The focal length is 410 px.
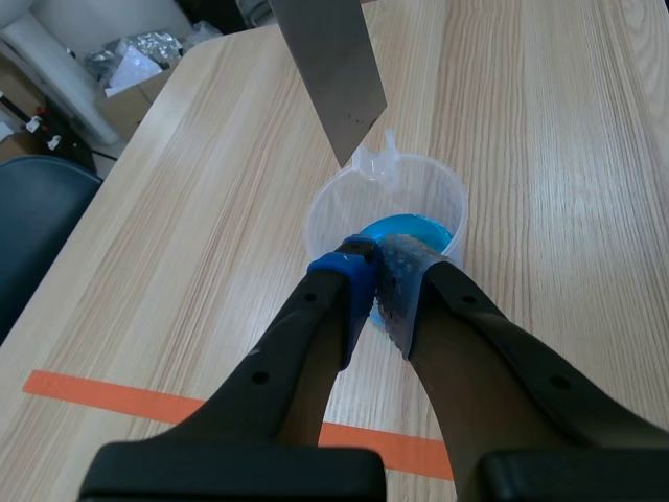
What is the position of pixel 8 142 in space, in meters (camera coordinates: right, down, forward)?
(-1.399, -0.492, 1.729)

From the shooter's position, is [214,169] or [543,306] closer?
[543,306]

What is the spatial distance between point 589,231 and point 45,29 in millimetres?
2293

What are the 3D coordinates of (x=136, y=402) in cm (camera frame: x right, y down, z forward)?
(-15.5, 11.1, 31.4)

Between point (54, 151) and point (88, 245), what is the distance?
5.785 feet

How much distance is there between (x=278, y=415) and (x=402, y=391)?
214 millimetres

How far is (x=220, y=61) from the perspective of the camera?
58.2cm

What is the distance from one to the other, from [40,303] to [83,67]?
2.009m

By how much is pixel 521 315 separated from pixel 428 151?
171 millimetres

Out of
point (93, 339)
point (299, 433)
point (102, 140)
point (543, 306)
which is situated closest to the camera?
point (299, 433)

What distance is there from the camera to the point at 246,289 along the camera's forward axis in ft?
1.128

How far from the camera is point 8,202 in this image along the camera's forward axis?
18.17 inches

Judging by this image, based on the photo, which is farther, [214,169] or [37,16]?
[37,16]

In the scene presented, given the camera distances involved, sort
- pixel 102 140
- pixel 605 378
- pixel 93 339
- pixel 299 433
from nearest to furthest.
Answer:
pixel 299 433 < pixel 605 378 < pixel 93 339 < pixel 102 140

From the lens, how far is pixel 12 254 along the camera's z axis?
0.459 m

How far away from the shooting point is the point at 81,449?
31.0cm

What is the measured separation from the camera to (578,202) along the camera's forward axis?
0.959ft

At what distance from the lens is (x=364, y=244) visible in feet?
0.392

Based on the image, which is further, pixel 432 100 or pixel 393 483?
pixel 432 100

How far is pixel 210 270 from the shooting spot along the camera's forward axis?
14.50 inches

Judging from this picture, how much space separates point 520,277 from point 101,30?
2.315 meters

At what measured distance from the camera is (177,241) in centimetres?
40.4

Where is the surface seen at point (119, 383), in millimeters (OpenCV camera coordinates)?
(-178, 102, 332)
